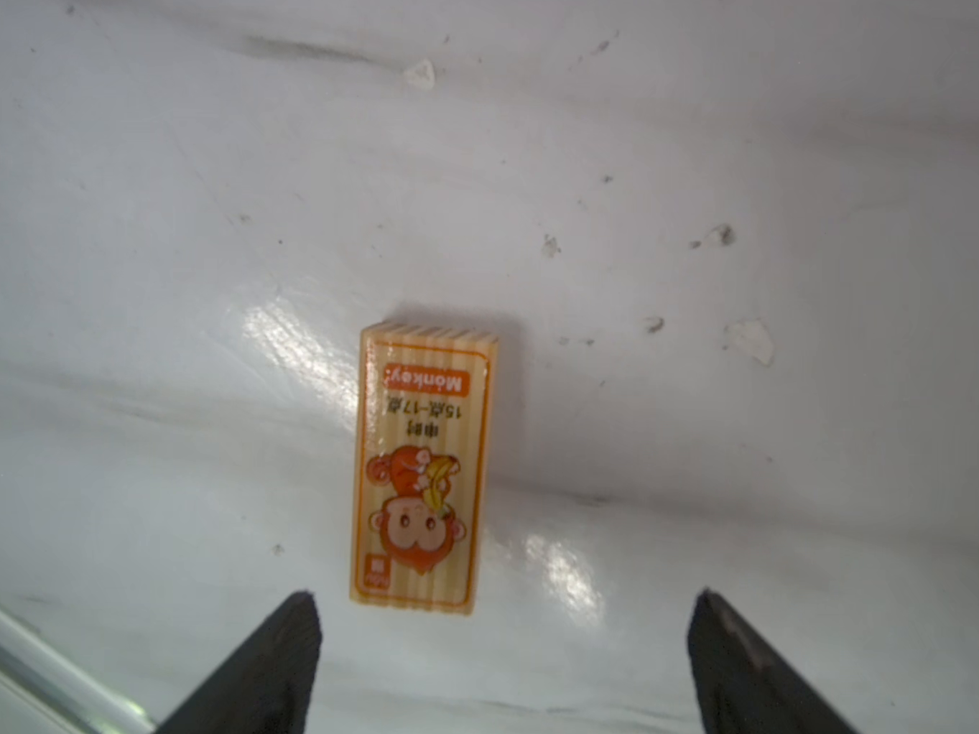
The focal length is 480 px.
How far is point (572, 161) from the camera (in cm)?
10.9
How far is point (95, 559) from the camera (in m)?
0.128
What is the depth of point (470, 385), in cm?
10.3
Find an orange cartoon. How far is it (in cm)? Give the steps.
Pixel: (419, 531)
Edges: (409, 446), (423, 573)
Size in the image = sqrt((423 - 409)^2 + (573 - 446)^2) = 128 px
Real size ≈ 2.8 cm
Depth = focal length * real size / size in the image = 480 * 2.8 / 128 = 10.5 cm
